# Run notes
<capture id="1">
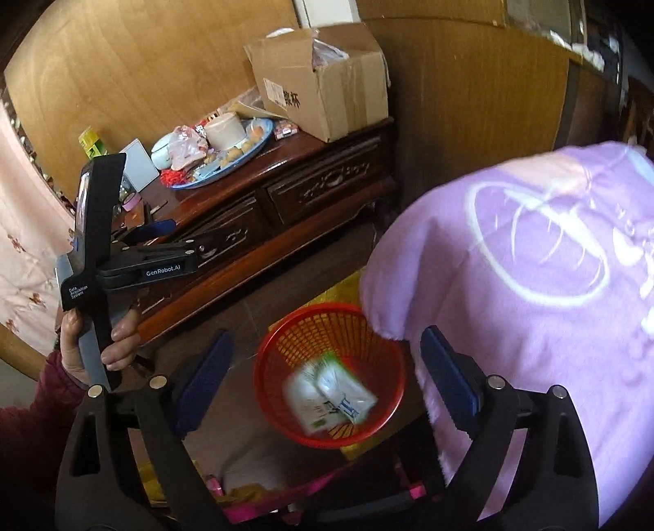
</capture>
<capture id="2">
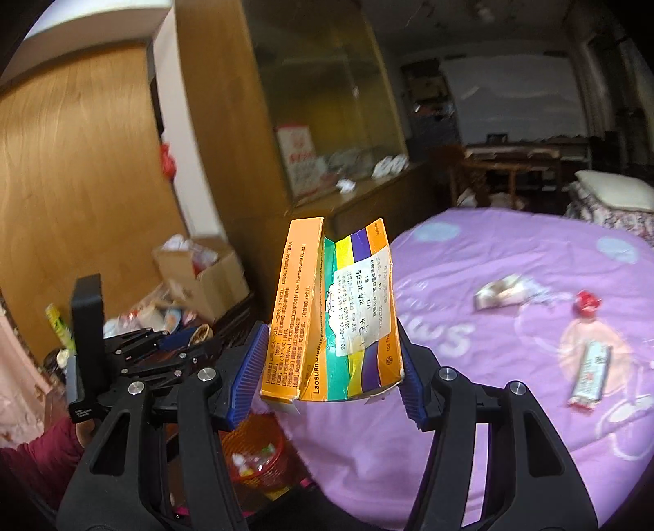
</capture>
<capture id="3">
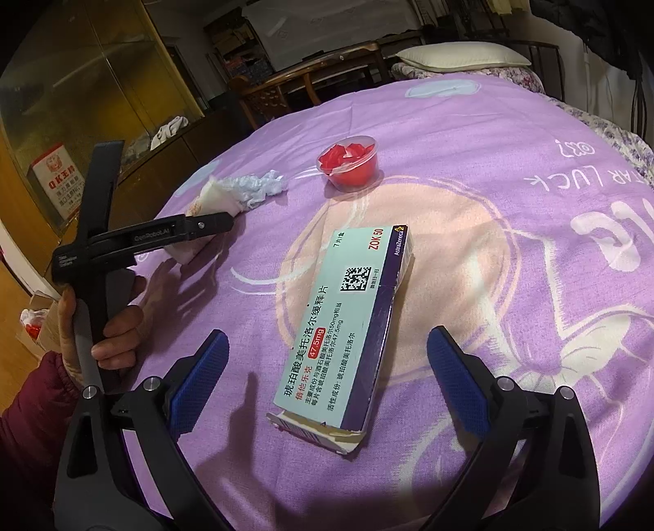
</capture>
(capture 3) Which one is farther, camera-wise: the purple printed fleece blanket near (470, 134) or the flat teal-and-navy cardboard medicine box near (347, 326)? The purple printed fleece blanket
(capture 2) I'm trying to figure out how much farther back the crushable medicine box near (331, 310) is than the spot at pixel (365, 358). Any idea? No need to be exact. Approx. 2cm
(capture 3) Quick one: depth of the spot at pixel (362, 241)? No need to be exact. Approx. 13cm
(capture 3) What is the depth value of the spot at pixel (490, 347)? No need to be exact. Approx. 9cm
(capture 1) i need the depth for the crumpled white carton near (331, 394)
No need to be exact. Approx. 41cm
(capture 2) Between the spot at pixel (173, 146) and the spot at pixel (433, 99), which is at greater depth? The spot at pixel (433, 99)
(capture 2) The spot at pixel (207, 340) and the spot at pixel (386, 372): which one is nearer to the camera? The spot at pixel (386, 372)
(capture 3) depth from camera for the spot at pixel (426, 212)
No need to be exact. Approx. 16cm
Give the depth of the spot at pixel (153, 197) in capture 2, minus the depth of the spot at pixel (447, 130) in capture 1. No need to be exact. 47cm
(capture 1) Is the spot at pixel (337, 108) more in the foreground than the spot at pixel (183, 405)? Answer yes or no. No
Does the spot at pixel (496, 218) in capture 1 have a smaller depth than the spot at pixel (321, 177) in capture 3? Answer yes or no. Yes
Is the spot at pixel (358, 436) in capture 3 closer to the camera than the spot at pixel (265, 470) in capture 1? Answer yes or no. Yes
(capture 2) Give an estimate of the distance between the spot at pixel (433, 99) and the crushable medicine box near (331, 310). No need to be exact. Approx. 379cm
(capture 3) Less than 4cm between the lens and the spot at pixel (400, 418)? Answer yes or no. No
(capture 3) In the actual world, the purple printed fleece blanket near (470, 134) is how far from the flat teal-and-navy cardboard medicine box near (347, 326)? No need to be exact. Approx. 24cm
